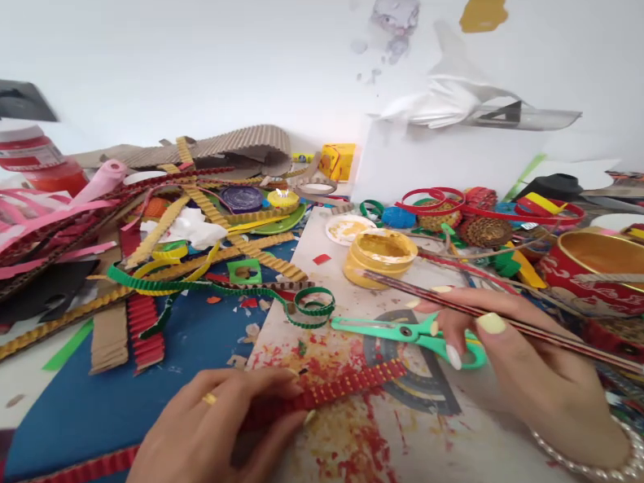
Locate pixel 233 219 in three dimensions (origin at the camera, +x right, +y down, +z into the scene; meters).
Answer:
(-0.108, -0.036, 0.311)

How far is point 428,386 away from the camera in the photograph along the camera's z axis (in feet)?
0.652

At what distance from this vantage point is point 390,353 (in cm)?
21.6

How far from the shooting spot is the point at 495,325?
0.440 ft

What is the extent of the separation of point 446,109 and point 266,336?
0.346 metres

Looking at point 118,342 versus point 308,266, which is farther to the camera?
point 308,266

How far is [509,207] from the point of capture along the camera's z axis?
1.190 ft

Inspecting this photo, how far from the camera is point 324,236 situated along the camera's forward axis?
1.078 ft

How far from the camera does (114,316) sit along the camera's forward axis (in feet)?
0.734

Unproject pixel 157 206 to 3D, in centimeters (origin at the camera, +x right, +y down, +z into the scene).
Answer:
(-19.3, -5.5, 29.6)

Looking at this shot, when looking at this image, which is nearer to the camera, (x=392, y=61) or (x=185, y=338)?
(x=185, y=338)

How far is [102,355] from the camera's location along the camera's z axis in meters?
0.197

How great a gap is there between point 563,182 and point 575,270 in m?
0.206

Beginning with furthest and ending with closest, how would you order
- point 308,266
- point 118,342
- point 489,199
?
point 489,199 → point 308,266 → point 118,342

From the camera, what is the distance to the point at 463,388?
7.90 inches

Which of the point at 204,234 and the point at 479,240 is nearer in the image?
the point at 204,234

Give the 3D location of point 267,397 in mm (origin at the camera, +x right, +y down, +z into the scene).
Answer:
(-35, 131, 172)

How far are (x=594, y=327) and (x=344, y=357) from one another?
0.211 metres

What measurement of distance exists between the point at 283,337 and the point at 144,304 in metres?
0.133

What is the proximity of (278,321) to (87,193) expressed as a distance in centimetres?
28.5

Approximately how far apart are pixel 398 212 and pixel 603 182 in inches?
17.39

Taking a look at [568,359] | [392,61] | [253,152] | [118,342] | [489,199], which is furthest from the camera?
[253,152]

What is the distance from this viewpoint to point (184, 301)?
0.807 feet
